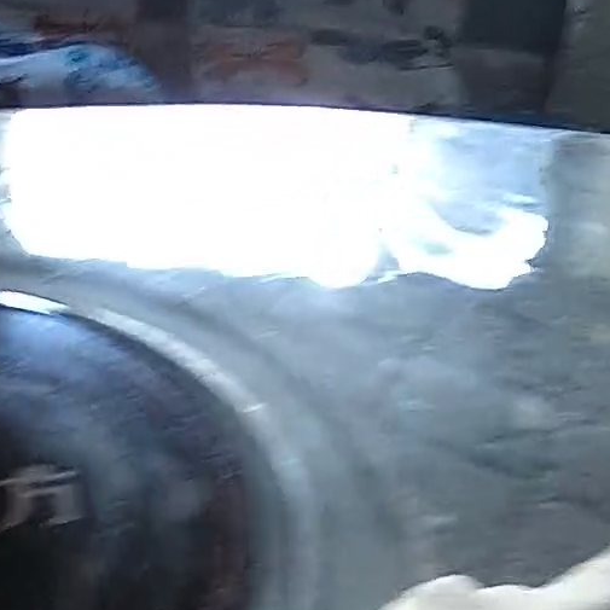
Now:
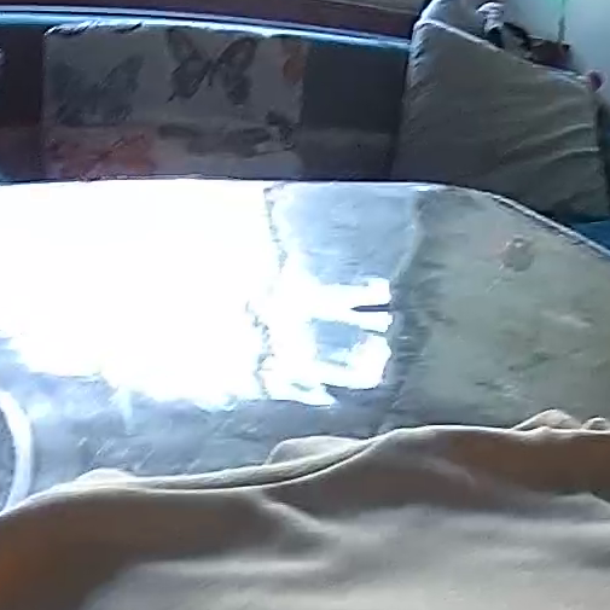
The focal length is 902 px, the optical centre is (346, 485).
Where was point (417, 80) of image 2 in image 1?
[578, 6]
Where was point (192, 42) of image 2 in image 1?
out of view
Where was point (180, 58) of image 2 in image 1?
out of view
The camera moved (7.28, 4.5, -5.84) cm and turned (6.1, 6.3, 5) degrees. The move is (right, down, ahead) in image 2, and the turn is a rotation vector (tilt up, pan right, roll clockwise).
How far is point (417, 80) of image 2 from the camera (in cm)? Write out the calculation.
Match in image 1: (578, 6)
Lens distortion: too large to triangulate
Depth ~ 210.0 cm
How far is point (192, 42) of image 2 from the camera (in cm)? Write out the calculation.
Match in image 1: out of view, so can't triangulate
Depth ~ 177.0 cm
